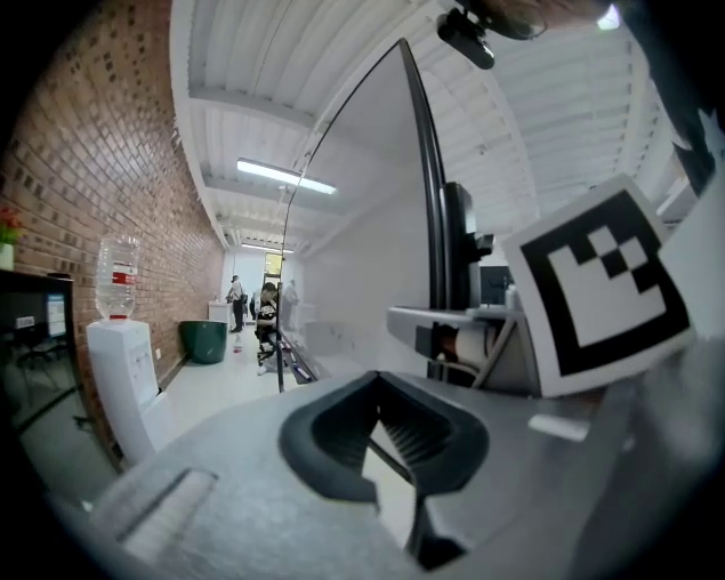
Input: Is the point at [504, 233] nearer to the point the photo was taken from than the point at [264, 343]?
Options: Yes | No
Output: No
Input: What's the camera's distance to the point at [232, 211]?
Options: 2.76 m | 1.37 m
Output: 2.76 m
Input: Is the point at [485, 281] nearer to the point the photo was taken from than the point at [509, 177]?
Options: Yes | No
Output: No
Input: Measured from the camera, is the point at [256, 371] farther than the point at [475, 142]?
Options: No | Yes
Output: Yes
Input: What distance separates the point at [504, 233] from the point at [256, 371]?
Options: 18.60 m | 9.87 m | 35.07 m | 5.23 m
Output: 5.23 m
